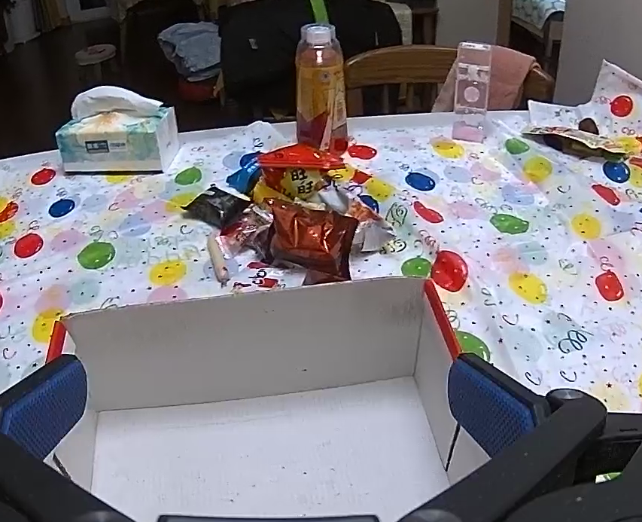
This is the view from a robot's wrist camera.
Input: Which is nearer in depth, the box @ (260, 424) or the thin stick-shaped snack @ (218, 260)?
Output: the box
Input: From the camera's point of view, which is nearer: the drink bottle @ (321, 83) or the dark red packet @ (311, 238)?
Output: the dark red packet
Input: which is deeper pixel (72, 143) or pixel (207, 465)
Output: pixel (72, 143)
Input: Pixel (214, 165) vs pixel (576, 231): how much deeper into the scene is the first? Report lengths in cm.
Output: ~15.2 centimeters
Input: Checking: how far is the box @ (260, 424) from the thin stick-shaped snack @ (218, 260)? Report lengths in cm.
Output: ~21.3 centimeters
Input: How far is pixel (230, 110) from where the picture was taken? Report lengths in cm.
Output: ~253.0 centimeters
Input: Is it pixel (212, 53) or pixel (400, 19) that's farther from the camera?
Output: pixel (212, 53)
